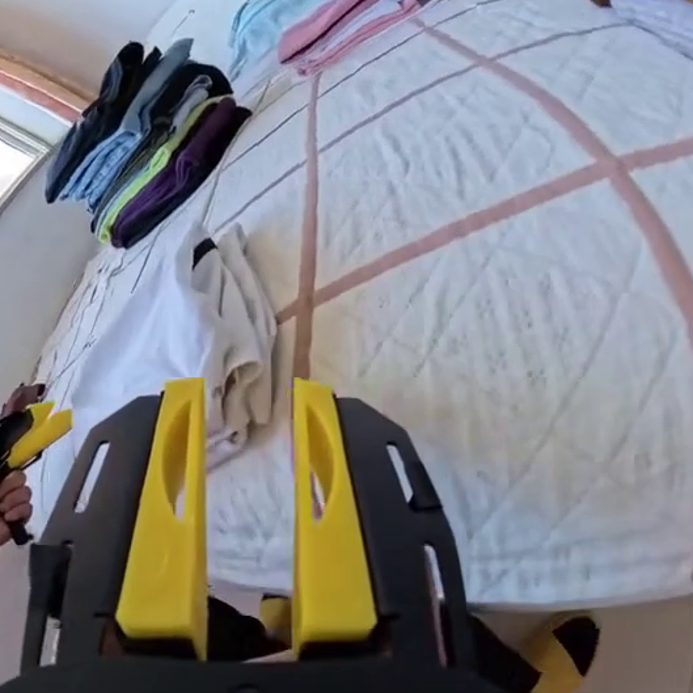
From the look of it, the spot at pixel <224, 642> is 17.0 in from the camera.
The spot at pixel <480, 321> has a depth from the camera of 6.4 in.
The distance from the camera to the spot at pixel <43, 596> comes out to 1.6 in.
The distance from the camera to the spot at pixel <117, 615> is 1.7 in.
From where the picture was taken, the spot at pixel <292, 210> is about 12.4 in away.
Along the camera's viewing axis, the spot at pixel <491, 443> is 5.8 in out.
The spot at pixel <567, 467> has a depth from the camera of 5.0 in.
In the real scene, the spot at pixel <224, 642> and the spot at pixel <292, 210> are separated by 24.0 in, point to point.
